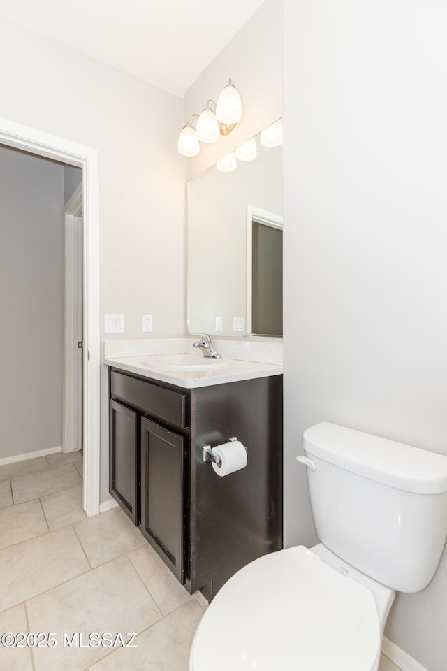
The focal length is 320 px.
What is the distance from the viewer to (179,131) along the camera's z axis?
6.82 ft

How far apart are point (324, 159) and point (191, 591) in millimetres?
1619

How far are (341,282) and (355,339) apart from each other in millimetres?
211

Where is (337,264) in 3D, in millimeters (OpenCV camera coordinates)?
(414, -257, 1167)

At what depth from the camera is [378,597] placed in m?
0.84

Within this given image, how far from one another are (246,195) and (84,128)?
0.94m

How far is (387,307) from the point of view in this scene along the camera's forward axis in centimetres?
102

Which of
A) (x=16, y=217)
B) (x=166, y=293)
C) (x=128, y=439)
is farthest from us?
(x=16, y=217)

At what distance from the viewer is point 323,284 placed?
122cm

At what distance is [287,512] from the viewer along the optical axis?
1389 millimetres

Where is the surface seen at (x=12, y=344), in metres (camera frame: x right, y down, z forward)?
(-1.57, 0.07, 2.40)

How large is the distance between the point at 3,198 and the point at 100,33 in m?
1.34

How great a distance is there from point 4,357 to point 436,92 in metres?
2.79

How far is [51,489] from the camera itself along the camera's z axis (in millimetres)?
2016

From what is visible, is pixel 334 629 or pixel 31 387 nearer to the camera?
pixel 334 629

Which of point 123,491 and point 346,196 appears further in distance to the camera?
point 123,491

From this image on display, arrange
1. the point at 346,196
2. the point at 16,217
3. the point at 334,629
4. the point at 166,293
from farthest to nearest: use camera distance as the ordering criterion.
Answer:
the point at 16,217
the point at 166,293
the point at 346,196
the point at 334,629

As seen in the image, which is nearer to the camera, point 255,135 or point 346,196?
point 346,196

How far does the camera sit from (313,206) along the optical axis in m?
1.25

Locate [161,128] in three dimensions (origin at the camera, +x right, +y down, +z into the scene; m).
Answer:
(-0.38, -1.27, 1.98)

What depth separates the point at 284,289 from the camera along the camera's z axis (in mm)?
1373

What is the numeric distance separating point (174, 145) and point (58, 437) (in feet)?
7.68

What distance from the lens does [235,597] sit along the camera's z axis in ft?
2.61
